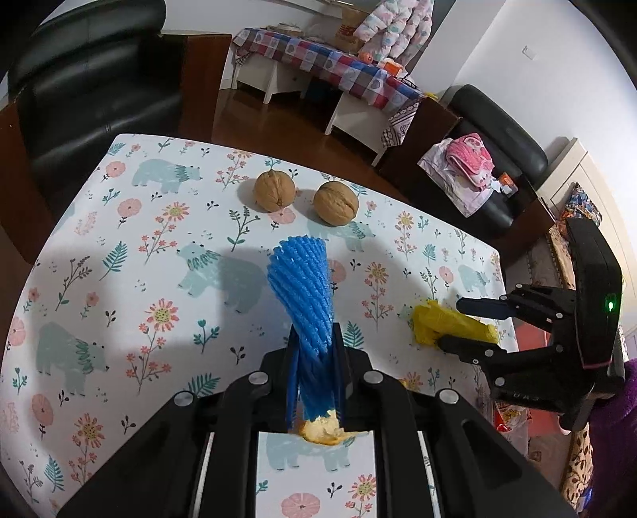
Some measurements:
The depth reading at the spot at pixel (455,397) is 0.060 meters.
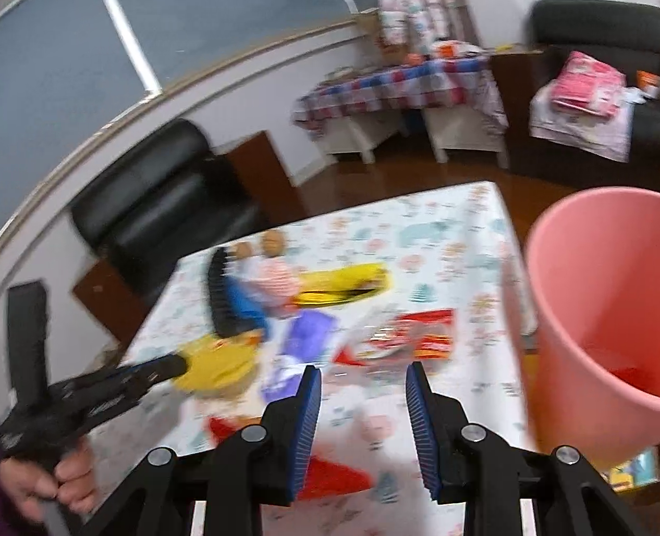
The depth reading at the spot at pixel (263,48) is 1.581 meters.
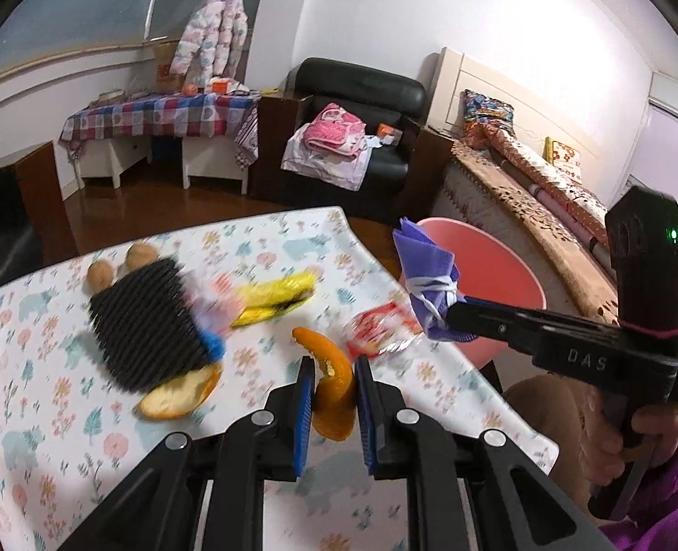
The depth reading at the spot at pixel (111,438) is 0.132 meters.
